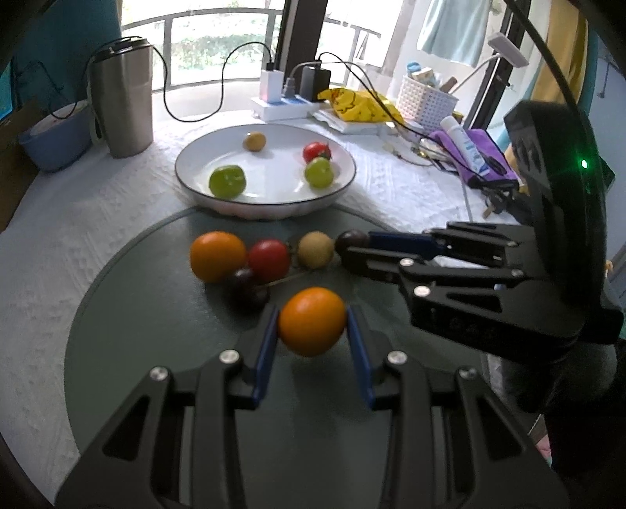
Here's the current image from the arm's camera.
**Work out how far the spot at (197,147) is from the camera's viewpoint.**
221 mm.

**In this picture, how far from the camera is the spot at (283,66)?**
387 mm.

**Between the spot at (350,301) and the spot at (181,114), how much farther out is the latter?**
1200 mm.

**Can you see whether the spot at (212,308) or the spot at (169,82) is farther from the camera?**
The spot at (169,82).

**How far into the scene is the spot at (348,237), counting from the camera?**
166 mm.

